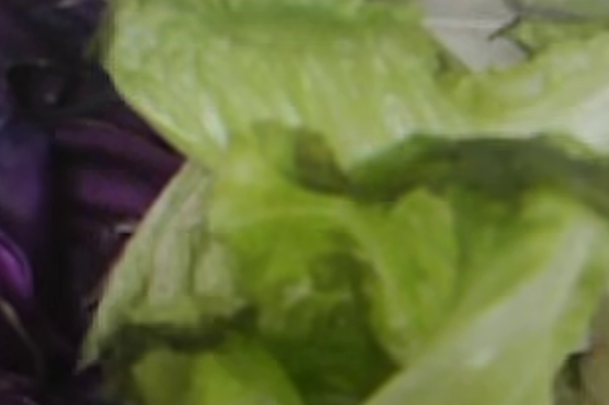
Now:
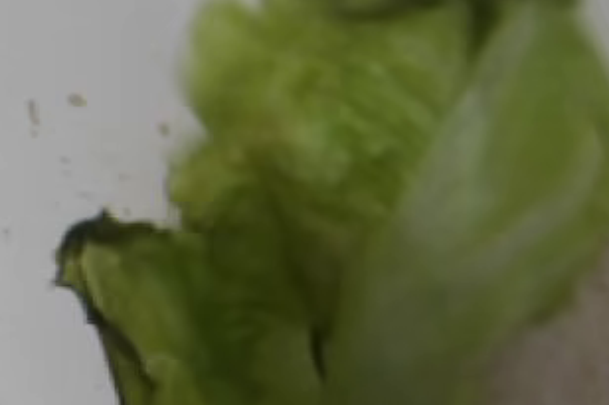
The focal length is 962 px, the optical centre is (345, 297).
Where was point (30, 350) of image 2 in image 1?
out of view
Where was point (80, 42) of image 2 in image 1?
out of view
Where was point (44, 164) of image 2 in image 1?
out of view
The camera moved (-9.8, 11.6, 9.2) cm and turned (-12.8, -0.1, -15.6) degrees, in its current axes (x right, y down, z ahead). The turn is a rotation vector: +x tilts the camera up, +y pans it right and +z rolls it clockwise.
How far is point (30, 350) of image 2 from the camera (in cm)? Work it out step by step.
In image 1: out of view, so can't triangulate
Depth ~ 18.1 cm
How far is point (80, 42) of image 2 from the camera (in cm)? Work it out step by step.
In image 1: out of view, so can't triangulate
Depth ~ 15.4 cm
